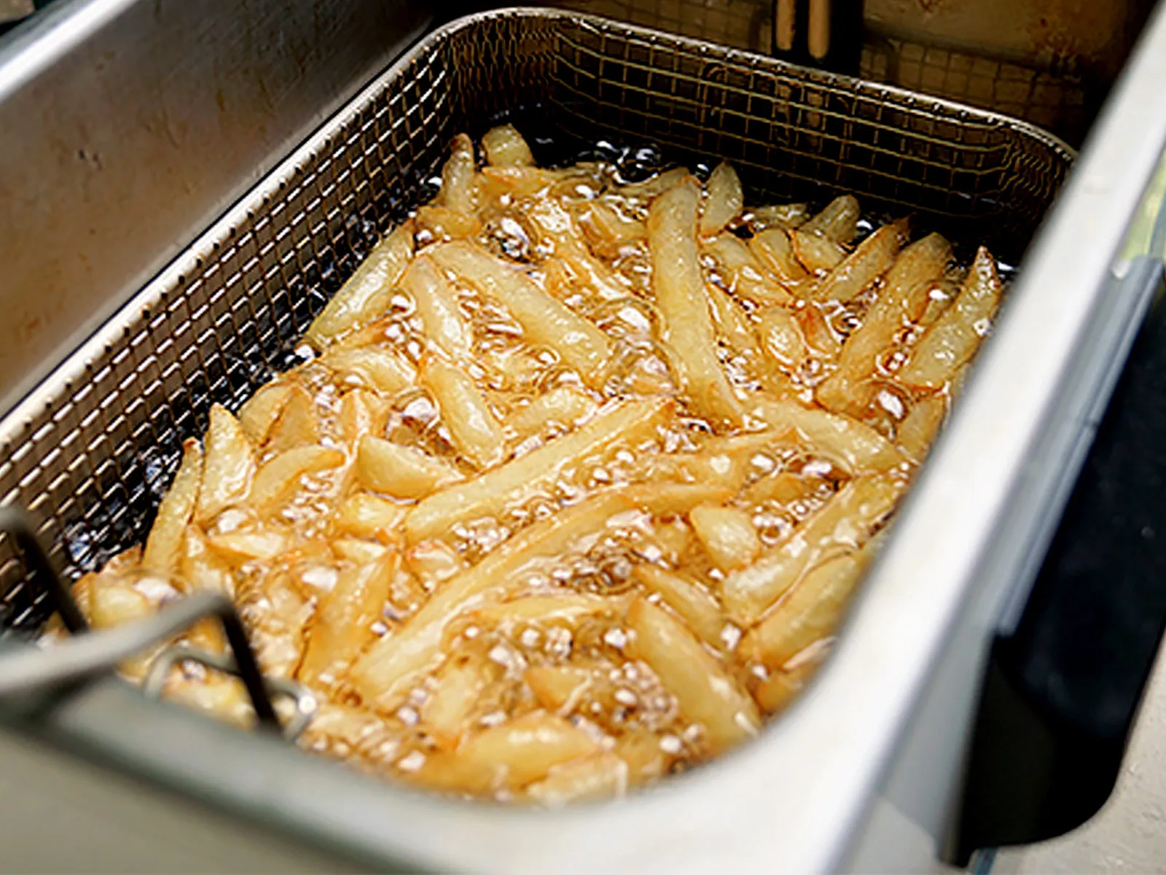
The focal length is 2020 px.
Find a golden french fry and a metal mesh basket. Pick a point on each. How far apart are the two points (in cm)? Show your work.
Golden french fry: at (471, 593), depth ≈ 39.4 cm
Metal mesh basket: at (375, 185), depth ≈ 49.9 cm
Gap across the image ≈ 9.6 cm
Depth gap = 49.9 − 39.4 = 10.5 cm
Distance = √(gap across the image² + depth gap²) = √(9.6² + 10.5²) = 14.2 cm
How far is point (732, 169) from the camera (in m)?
0.505
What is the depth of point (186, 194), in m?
0.459
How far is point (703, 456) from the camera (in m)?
0.426
